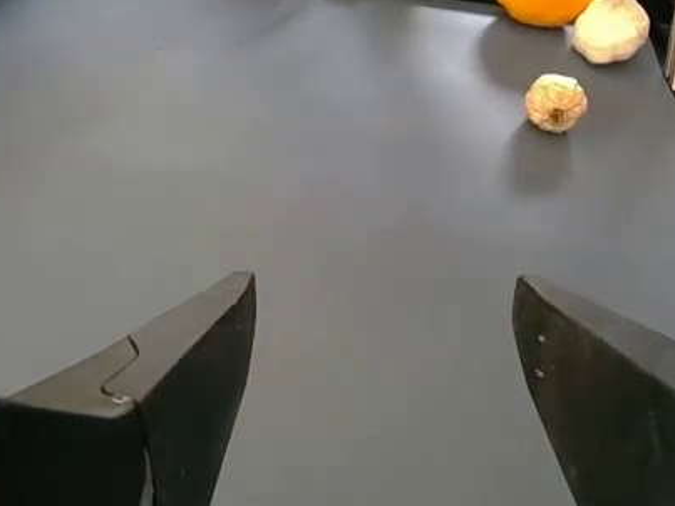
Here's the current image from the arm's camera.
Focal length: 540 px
- Given a 6 cm finger opening, is the whitish garlic bulb at pixel <555, 101> too wide?
- No.
- Tell me which way the whitish garlic bulb at pixel <555, 101> should move sideways to be centred in the frame.
- Left.
